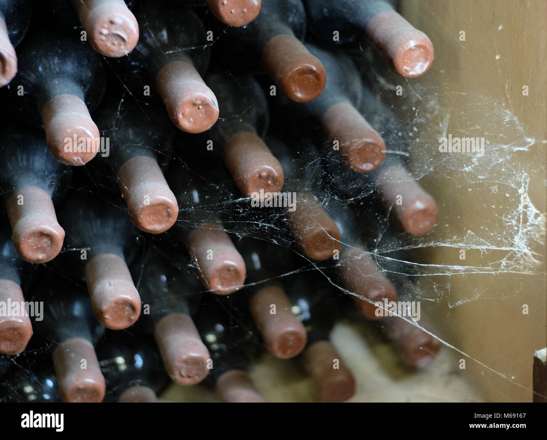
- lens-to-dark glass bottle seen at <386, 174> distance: 56.1 centimeters
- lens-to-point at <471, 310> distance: 60.4 centimeters
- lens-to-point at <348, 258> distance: 57.3 centimeters
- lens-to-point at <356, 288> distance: 58.3 centimeters
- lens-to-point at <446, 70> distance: 55.9 centimeters
